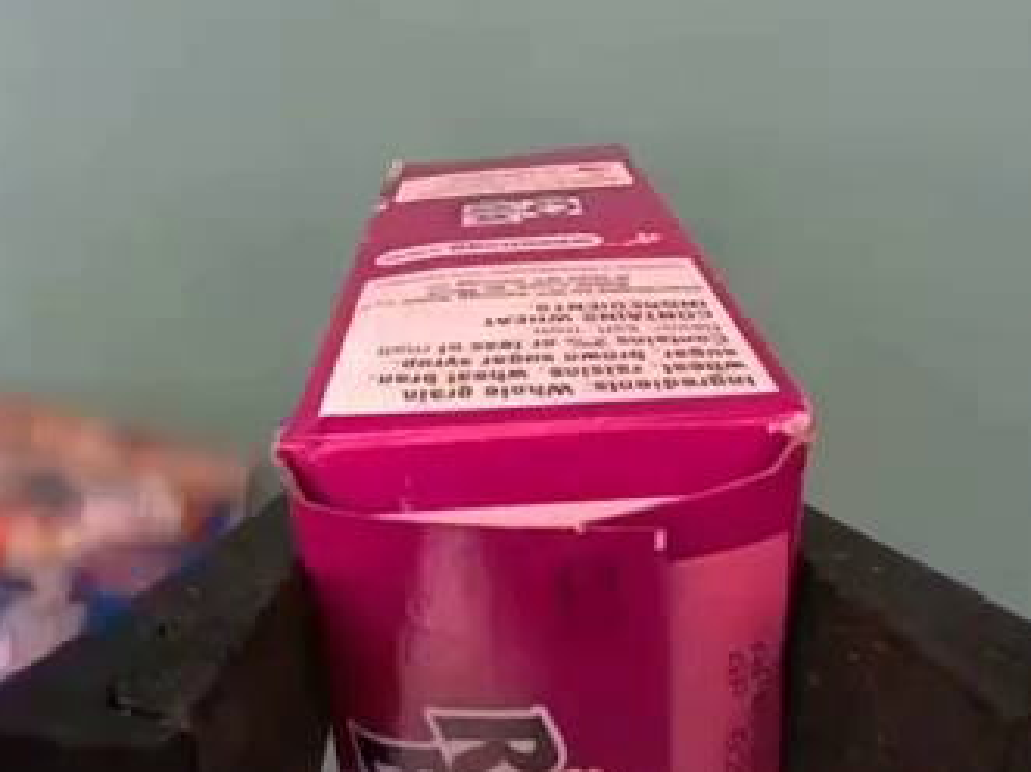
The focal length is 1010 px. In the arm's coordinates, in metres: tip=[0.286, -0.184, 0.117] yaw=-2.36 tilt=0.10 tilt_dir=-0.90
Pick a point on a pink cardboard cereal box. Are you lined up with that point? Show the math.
Pink cardboard cereal box: at (546, 518)
Going straight down, the gripper lands at: (531, 516)
Offset right in the picture ≈ -0.002 m
Offset up in the picture ≈ 0.013 m
Picture right, in the arm's axes = (cos(yaw), sin(yaw)) = (cos(-2.36), sin(-2.36)) = (-0.710, -0.704)
Picture up, in the arm's axes = (-sin(yaw), cos(yaw)) = (0.704, -0.710)
Move = offset right · picture right + offset up · picture up = -0.002 · (-0.710, -0.704) + 0.013 · (0.704, -0.710) = (0.011, -0.008) m
New position = tip + move = (0.286, -0.184) + (0.011, -0.008) = (0.297, -0.192) m
Length of the move = √(0.011² + (-0.008)²) = 0.014 m
Lined up (within 0.02 m)? 0.014 < 0.02, so yes
